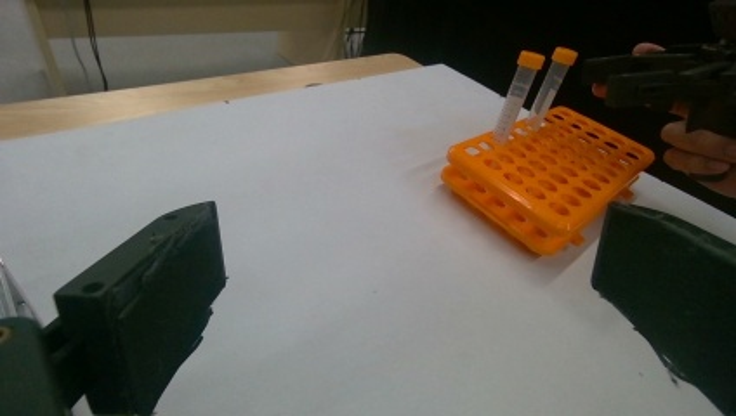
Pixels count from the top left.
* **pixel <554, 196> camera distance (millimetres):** 313
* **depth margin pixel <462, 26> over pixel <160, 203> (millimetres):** 1003
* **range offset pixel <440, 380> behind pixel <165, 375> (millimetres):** 158
